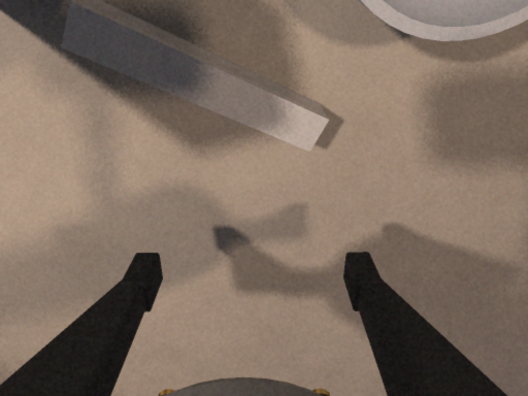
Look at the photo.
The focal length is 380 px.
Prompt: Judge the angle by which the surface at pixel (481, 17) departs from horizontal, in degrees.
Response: 85

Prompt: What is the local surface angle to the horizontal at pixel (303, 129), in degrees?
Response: 0

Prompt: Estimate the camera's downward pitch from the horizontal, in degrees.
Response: 56

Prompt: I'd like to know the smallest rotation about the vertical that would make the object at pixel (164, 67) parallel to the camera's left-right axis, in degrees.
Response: 26

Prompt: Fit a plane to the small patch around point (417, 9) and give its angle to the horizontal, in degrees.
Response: 74

